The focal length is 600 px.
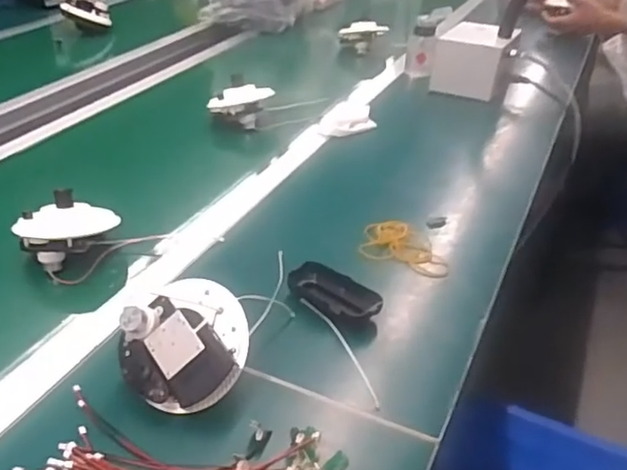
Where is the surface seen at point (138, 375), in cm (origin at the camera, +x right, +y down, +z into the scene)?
(-16.6, 13.3, 54.4)

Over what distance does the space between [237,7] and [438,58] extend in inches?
25.15

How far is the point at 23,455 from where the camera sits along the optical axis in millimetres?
475

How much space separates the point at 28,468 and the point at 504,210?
0.868 m

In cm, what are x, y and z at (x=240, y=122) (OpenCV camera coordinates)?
(-13.5, -19.6, 109.7)

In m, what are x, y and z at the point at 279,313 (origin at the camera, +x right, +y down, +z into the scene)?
(-0.039, 0.088, 0.653)

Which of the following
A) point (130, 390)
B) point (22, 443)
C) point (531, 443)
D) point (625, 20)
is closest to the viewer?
point (22, 443)

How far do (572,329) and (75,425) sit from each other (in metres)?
1.560

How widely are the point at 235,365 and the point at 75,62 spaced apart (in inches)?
51.16

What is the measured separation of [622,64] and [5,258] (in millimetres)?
1505

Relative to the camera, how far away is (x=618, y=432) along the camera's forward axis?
151.4 cm

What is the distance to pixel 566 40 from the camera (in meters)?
1.652

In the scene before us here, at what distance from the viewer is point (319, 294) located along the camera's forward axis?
0.693m

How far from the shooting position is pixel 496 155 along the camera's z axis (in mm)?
1149

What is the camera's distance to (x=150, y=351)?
524mm

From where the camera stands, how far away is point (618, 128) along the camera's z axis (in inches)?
66.04

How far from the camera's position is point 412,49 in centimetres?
137.1

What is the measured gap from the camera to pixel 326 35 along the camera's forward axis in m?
1.824

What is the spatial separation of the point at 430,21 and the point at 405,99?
21.3cm

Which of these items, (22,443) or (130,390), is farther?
(130,390)

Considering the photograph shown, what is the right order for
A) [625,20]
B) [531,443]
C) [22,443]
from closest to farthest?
[22,443], [531,443], [625,20]

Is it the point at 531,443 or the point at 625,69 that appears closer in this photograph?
the point at 531,443
